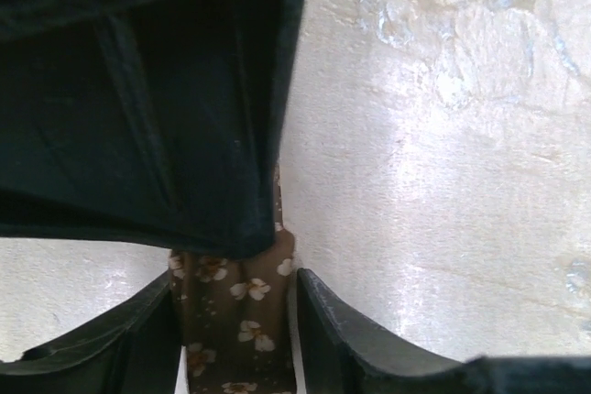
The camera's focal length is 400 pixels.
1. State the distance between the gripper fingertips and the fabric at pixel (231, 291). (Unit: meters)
0.034
